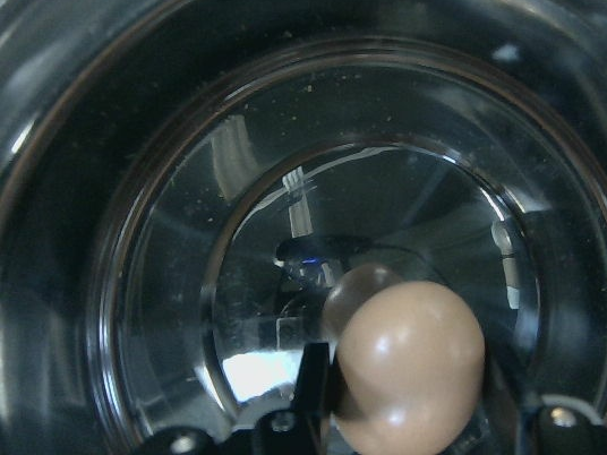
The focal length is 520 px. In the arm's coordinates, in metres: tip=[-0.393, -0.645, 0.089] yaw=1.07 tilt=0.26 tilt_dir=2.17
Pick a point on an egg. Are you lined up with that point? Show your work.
Egg: at (408, 365)
Spot straight below the gripper: (405, 373)
Error right in the image ≈ -0.003 m
Error up in the image ≈ 0.007 m
Image right, in the arm's axes = (cos(yaw), sin(yaw)) = (cos(1.07), sin(1.07)) = (0.480, 0.877)
Image up, in the arm's axes = (-sin(yaw), cos(yaw)) = (-0.877, 0.480)
Move = error right × image right + error up × image up = -0.003 × (0.480, 0.877) + 0.007 × (-0.877, 0.480) = (-0.008, 0.001) m
Target = tip + move = (-0.393, -0.645) + (-0.008, 0.001) = (-0.401, -0.644) m
Distance to move = √((-0.008)² + 0.001²) = 0.008 m
Lined up (within 0.02 m)? 0.008 < 0.02, so yes
